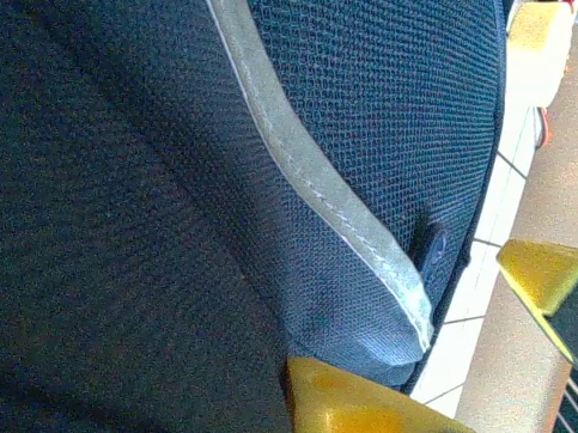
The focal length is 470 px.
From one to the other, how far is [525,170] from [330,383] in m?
0.662

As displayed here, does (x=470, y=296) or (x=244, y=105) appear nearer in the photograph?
(x=244, y=105)

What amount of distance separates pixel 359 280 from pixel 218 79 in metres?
0.070

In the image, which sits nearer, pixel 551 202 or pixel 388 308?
pixel 388 308

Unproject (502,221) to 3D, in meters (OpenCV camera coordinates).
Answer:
(0.276, 0.007, 0.631)

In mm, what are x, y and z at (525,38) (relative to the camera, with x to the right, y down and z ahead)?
(227, -171, 464)

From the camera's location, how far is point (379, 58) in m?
0.117

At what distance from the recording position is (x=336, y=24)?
0.102 meters

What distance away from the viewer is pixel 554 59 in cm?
48.8

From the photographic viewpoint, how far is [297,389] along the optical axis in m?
0.078

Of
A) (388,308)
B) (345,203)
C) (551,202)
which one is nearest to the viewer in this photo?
(345,203)

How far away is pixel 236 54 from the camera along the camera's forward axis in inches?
3.23

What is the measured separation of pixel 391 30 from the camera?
0.389ft

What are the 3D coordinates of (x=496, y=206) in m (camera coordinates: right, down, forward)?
(0.250, -0.012, 0.589)

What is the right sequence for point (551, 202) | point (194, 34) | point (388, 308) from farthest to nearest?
point (551, 202)
point (388, 308)
point (194, 34)

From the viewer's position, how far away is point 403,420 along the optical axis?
7.0 cm

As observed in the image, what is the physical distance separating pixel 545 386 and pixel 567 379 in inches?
1.21

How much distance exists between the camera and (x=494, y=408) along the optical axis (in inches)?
28.27

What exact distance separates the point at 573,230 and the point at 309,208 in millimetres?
710

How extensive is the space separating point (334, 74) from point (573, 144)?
72.5cm

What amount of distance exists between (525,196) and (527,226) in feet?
0.147

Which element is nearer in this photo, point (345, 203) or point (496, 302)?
point (345, 203)

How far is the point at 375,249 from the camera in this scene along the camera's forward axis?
125 mm
